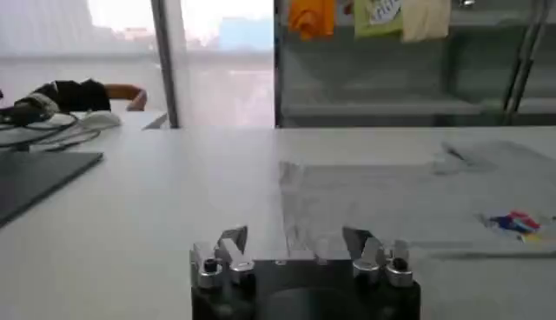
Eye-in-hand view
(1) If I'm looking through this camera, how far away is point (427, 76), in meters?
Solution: about 1.571 meters
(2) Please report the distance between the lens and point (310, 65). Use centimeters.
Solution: about 155.2 centimeters
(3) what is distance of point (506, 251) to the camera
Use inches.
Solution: about 12.4 inches
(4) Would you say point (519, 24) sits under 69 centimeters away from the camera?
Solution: no
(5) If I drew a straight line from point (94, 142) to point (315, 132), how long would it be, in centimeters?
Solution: about 52.6 centimeters
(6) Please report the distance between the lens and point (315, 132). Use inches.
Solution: about 28.2 inches
